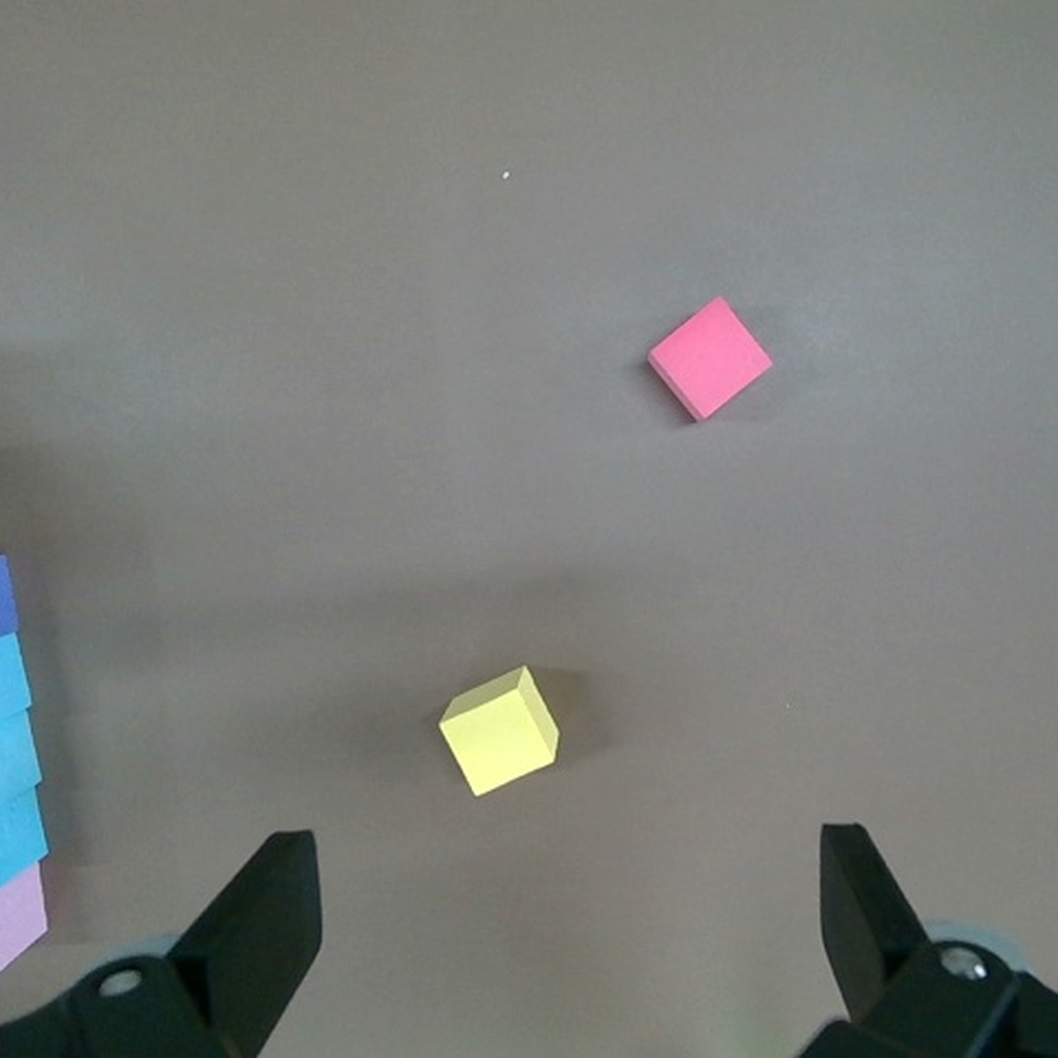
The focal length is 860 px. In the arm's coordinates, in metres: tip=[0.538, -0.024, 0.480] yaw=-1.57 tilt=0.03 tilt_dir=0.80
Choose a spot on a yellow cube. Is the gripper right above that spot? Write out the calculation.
Yellow cube: pixel (501, 732)
Going straight down, the gripper lands at: (621, 551)
Offset right in the picture ≈ -0.084 m
Offset up in the picture ≈ -0.120 m
Picture right, in the arm's axes = (cos(yaw), sin(yaw)) = (cos(-1.57), sin(-1.57)) = (0.001, -1.000)
Picture up, in the arm's axes = (-sin(yaw), cos(yaw)) = (1.000, 0.001)
Move = offset right × picture right + offset up × picture up = -0.084 × (0.001, -1.000) + (-0.120) × (1.000, 0.001) = (-0.120, 0.084) m
Target = tip + move = (0.538, -0.024) + (-0.120, 0.084) = (0.418, 0.060) m
Distance to move = √((-0.120)² + 0.084²) = 0.146 m
Lined up (within 0.02 m)? 0.146 ≥ 0.02, so no
